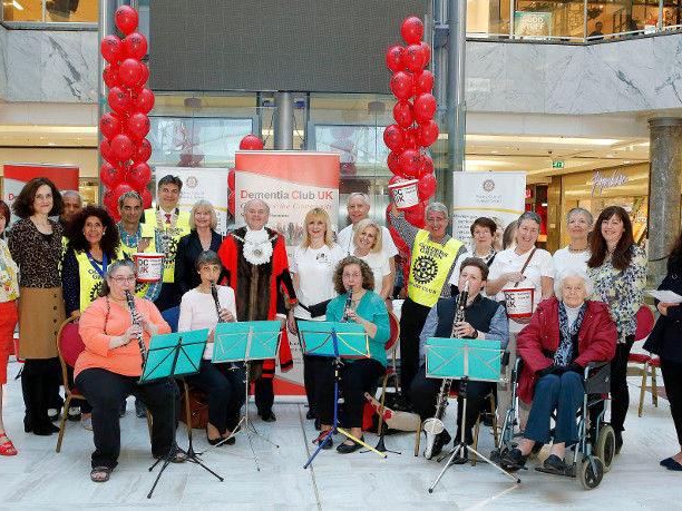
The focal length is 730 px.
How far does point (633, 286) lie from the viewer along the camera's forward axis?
14.2 ft

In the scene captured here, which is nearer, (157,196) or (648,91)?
(157,196)

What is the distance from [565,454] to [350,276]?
65.1 inches

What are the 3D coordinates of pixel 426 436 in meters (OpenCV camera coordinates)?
(0.57, 1.22, 4.89)

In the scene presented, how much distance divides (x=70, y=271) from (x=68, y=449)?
1.13 metres

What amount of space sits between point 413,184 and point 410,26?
86.0 inches

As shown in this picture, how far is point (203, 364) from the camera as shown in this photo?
4.61 metres

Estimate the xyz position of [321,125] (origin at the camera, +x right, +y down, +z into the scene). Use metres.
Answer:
(-0.23, -1.55, 8.61)

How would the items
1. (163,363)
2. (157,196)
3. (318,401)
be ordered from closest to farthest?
1. (163,363)
2. (318,401)
3. (157,196)

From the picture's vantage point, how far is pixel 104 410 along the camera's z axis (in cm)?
405

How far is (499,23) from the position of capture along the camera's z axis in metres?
13.4

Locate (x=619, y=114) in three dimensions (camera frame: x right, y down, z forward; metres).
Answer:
(5.11, -2.60, 13.52)

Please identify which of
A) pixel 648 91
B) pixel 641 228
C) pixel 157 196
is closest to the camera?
pixel 157 196

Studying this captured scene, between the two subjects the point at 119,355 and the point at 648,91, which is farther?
the point at 648,91

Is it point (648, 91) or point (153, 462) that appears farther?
point (648, 91)

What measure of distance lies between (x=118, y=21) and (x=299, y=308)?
12.4 ft

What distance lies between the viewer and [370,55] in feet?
26.8

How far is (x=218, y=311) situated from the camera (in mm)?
4434

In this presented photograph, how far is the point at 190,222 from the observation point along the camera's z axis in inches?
207

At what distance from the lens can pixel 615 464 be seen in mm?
4477

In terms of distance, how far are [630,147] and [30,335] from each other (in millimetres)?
14527

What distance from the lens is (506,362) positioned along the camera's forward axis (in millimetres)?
4309

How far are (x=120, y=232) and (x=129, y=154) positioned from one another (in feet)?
6.67
